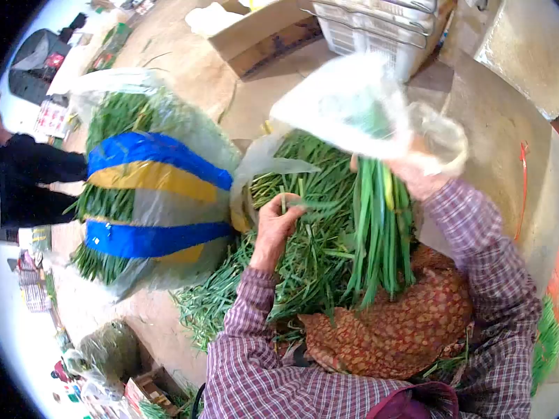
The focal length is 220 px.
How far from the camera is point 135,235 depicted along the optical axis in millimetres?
334

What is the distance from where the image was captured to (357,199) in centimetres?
23.1

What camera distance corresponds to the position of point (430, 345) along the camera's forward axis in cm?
20.6

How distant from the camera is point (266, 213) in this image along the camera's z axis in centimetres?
38.9

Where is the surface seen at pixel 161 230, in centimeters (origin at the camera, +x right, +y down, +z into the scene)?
(-23.1, 4.0, 37.4)

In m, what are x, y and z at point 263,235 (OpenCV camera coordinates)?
(-0.029, 0.045, 0.371)

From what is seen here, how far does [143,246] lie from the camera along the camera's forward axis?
0.347m

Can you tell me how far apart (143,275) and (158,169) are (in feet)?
0.666

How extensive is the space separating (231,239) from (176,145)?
36.3cm

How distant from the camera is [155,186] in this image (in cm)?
34.6

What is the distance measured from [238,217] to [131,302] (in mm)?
1026

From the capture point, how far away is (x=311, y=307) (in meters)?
0.509

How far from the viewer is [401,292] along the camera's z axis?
291mm

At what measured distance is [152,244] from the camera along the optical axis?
364 millimetres

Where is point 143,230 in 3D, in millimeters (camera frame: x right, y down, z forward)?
(-254, 38, 341)

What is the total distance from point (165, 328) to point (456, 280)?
47.58 inches
